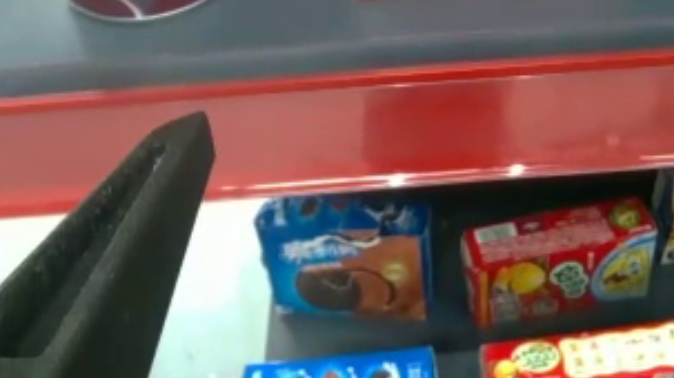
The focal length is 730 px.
In camera coordinates, the point at (583, 274) has a depth of twenty-two inches.
In camera coordinates, the point at (572, 27) has a depth of nine inches.
In camera coordinates, the point at (503, 359) has a depth of nineteen inches.
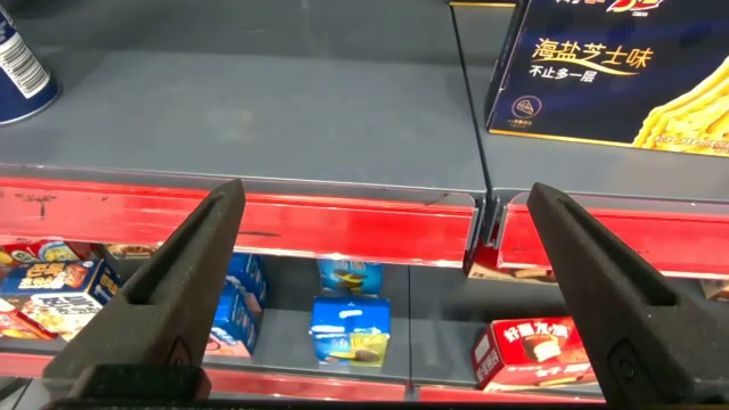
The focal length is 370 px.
In camera coordinates, the point at (40, 351) has a depth of twenty-two inches.
In camera coordinates, the point at (699, 84) has a depth of eight inches.
In camera coordinates, the point at (373, 276) has a depth of twenty-three inches.
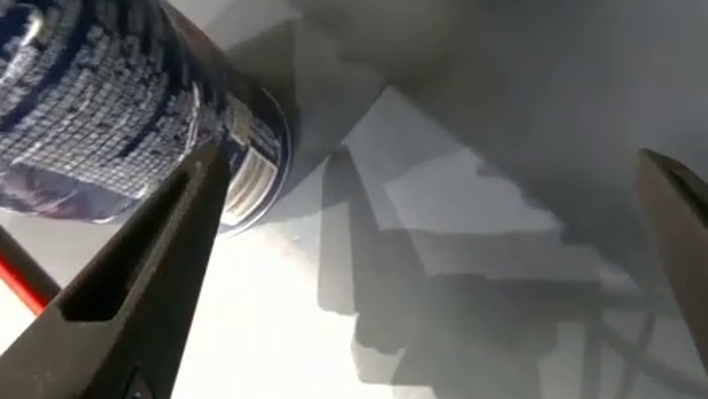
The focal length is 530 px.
In camera coordinates, the point at (515, 193) has a depth of eight inches.
In camera coordinates, the point at (92, 317) has a depth of three inches.
In camera coordinates, the point at (333, 143) has a depth of nine inches.
